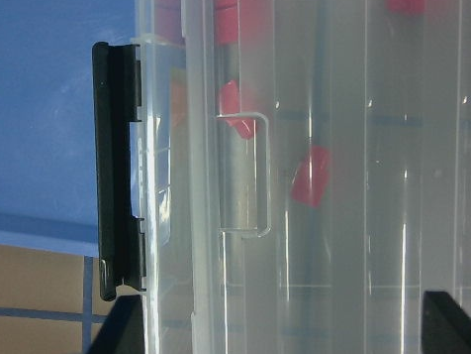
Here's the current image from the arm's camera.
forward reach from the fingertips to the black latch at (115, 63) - 16.2 cm.
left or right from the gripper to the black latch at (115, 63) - Left.
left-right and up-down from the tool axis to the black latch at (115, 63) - 10.0 cm to the left, then 9.1 cm up.
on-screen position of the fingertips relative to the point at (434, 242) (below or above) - Below.
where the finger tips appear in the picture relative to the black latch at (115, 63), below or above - Below.
